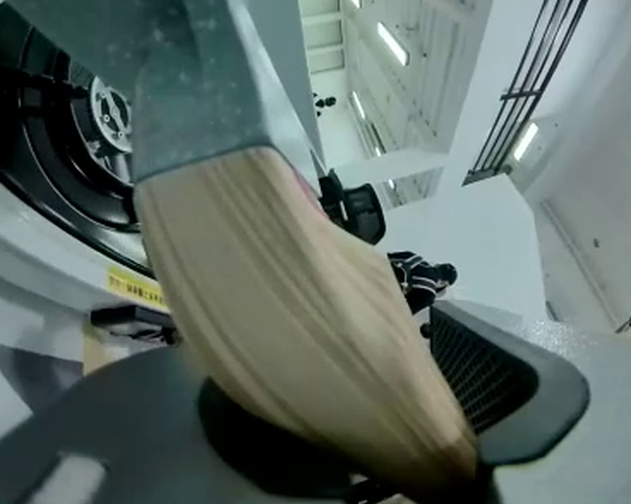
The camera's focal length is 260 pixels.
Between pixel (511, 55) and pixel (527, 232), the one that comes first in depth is pixel (511, 55).
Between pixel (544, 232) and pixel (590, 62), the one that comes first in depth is pixel (590, 62).
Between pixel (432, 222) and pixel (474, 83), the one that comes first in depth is pixel (474, 83).
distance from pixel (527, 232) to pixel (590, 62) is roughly 8.3 ft
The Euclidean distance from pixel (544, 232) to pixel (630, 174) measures 7.0 ft.
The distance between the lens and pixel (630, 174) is 5.7 ft.
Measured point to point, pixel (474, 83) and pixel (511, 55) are 1.4 ft apart.
